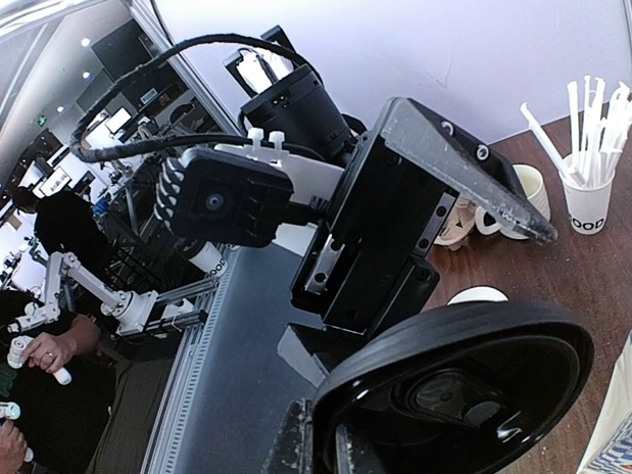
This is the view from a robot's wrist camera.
- depth of pixel 49,139 (centimeters): 323.3
- pixel 293,6-pixel 144,206 closer to camera: pixel 293,6
- pixel 418,439 → pixel 293,6 length (centimeters): 73.8
- nearer to lens (pixel 418,439 / pixel 353,240): pixel 418,439
